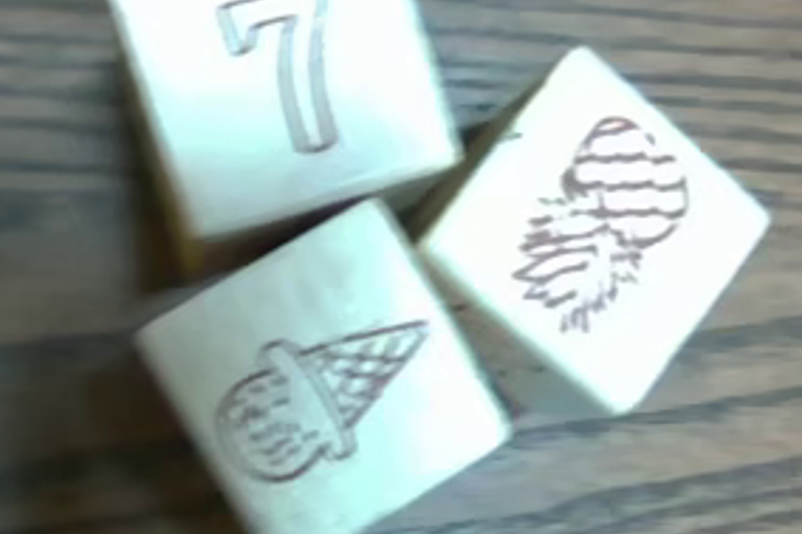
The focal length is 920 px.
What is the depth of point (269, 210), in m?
0.09
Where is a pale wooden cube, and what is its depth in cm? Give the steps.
Pixel: (312, 360)
Edge pixels: (254, 264), (399, 507)
Size in the image = √((399 − 254)² + (507 − 264)²) = 283 px
True size ≈ 2.9 cm
Depth = focal length × true size / size in the image = 920 × 2.9 / 283 = 9.4 cm
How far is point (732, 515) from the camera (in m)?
0.14
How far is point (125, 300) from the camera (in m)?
0.12
